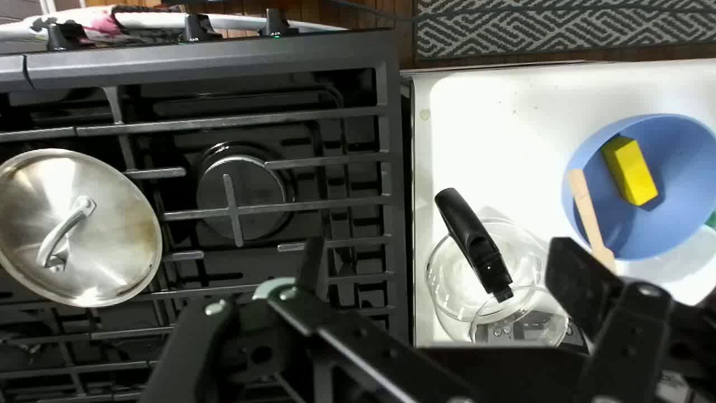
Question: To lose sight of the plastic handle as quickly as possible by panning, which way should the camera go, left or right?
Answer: Left.

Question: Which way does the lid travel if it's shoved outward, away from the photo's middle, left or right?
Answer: Left.

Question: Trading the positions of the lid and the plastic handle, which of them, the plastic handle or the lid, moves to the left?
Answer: The plastic handle.

